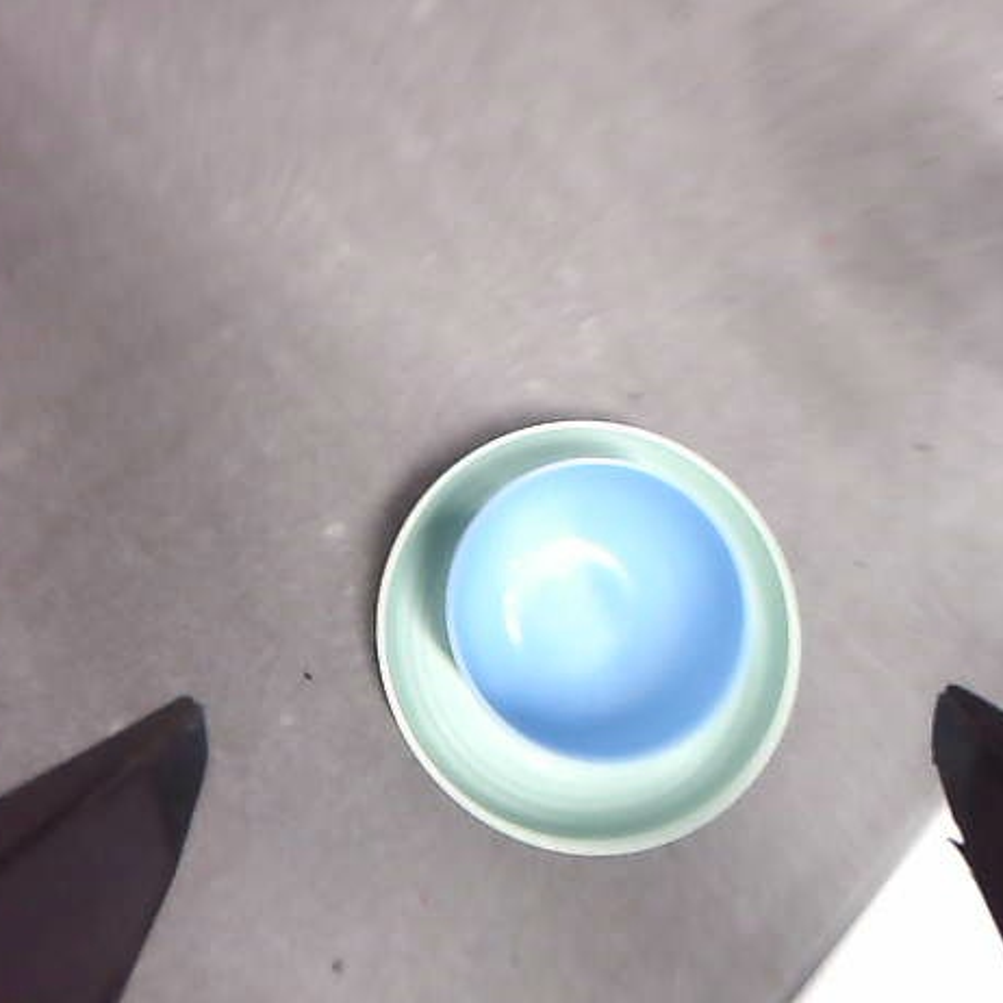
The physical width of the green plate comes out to twenty centimetres.
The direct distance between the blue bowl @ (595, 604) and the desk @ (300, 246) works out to twenty-four centimetres.
